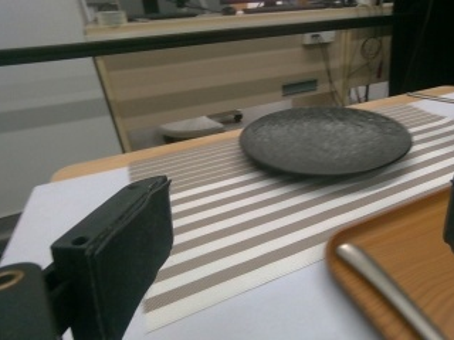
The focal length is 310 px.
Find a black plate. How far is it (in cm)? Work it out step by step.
Position in the image: (308, 140)
Edges: (240, 141), (410, 141)
Apparent span = 410 - 240 = 170 px
Physical span ~ 19.7 cm
Distance = focal length * physical span / apparent span = 310 * 19.7 / 170 = 35.9 cm
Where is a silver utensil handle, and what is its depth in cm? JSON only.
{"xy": [352, 254], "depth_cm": 21.7}
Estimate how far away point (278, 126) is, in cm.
42.1
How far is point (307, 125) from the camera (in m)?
0.430
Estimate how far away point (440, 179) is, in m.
0.315
